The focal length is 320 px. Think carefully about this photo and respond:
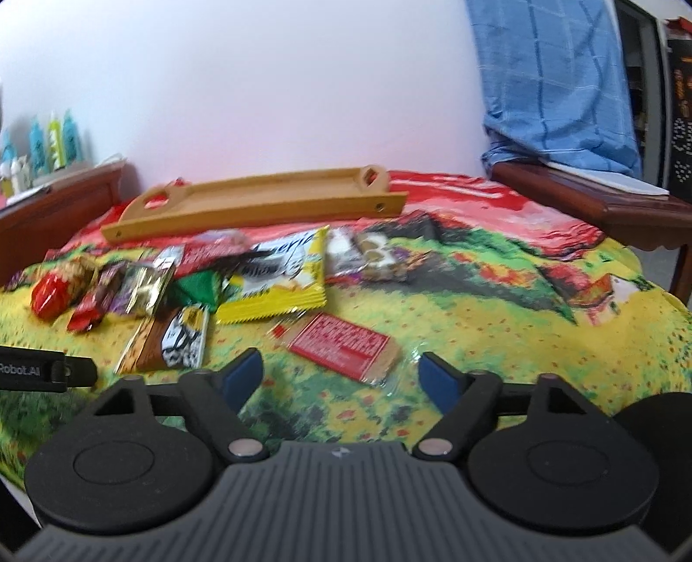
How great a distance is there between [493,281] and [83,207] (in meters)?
0.781

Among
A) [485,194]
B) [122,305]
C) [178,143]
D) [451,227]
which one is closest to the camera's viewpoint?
[122,305]

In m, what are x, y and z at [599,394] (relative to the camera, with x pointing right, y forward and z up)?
(0.144, 0.135, -0.065)

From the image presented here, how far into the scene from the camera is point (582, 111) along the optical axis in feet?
1.855

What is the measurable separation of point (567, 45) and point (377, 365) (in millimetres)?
915

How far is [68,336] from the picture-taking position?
0.620ft

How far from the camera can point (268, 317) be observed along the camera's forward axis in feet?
0.676

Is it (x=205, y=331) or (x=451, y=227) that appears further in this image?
(x=451, y=227)

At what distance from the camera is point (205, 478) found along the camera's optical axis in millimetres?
45

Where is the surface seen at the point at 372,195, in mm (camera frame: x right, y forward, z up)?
(28, 336, 90)

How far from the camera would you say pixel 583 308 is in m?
0.194

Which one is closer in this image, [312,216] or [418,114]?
[312,216]

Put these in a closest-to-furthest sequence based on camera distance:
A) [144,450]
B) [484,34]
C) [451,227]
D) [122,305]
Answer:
[144,450]
[122,305]
[451,227]
[484,34]

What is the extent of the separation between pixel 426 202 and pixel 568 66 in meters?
0.644

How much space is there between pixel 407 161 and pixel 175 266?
2.178 ft

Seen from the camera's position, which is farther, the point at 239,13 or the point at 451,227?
the point at 239,13

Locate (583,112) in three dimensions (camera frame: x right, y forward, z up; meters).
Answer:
(0.594, 0.567, 0.415)

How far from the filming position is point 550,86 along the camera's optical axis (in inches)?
22.34

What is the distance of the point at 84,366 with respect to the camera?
0.473 ft

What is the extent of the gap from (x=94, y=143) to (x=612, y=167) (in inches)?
56.93

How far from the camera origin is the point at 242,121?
0.699 m

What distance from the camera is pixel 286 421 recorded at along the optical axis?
147 millimetres

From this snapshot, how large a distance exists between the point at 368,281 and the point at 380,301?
22 mm
